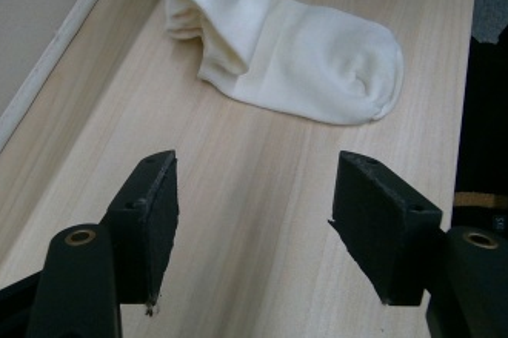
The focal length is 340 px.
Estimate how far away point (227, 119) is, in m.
0.193
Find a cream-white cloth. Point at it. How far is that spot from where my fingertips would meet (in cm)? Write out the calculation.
Where the fingertips would meet: at (256, 176), depth ≈ 11.4 cm
Cream-white cloth: at (300, 59), depth ≈ 20.7 cm
Ahead = object depth - fingertip depth = 20.7 - 11.4 = 9.3 cm
Right of the fingertips ≈ 3.6 cm
Down from the fingertips ≈ -6.6 cm
Distance = sqrt(ahead^2 + right^2 + down^2) = sqrt(9.3^2 + 3.6^2 + (-6.6)^2) = 12.0 cm
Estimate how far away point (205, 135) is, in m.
0.190
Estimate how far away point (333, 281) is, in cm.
16.4
